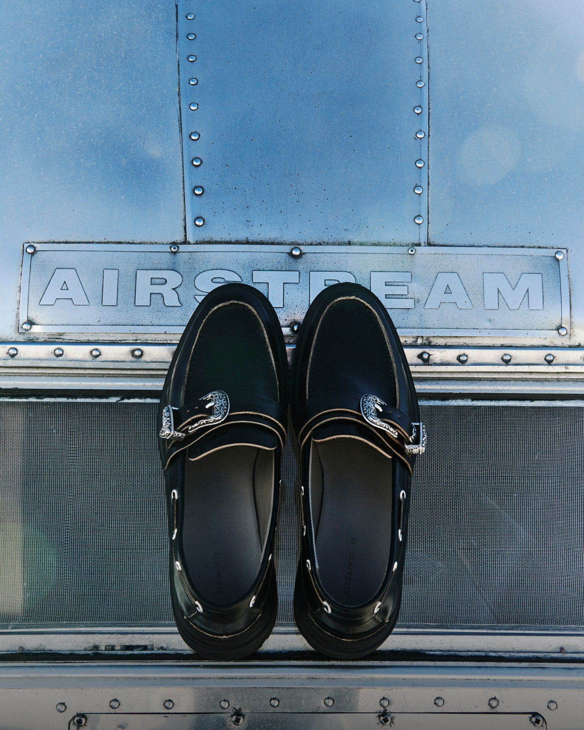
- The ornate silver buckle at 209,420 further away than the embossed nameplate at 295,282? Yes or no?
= No
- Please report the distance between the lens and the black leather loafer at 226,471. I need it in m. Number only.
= 0.46
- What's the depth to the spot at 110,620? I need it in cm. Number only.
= 49
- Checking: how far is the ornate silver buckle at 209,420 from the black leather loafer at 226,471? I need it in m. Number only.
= 0.06
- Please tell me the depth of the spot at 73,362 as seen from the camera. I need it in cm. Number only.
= 48
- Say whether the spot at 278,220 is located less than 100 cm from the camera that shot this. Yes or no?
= Yes
